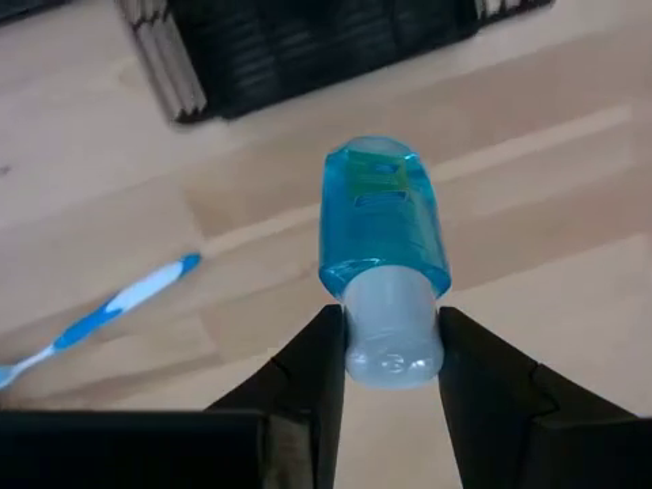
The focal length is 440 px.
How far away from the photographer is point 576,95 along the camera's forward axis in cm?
26.6

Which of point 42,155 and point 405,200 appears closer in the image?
point 405,200

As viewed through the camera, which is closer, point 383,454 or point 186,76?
point 186,76

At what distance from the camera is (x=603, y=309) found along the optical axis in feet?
1.05

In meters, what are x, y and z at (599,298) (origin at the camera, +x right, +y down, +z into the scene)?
(0.205, 0.040, 0.316)

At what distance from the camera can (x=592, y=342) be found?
0.33 m

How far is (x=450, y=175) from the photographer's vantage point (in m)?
0.28

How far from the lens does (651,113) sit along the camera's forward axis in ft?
0.89

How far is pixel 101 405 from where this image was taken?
328 mm

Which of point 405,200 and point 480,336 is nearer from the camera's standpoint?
point 480,336

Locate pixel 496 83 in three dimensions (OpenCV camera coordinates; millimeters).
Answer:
(104, -98, 262)

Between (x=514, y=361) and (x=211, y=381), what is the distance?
0.29 m

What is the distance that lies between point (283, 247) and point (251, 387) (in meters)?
0.23

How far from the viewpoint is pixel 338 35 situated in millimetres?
236

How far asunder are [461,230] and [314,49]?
14.7 centimetres

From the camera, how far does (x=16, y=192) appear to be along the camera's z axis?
272 mm

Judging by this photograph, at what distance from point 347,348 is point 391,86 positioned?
0.20 meters
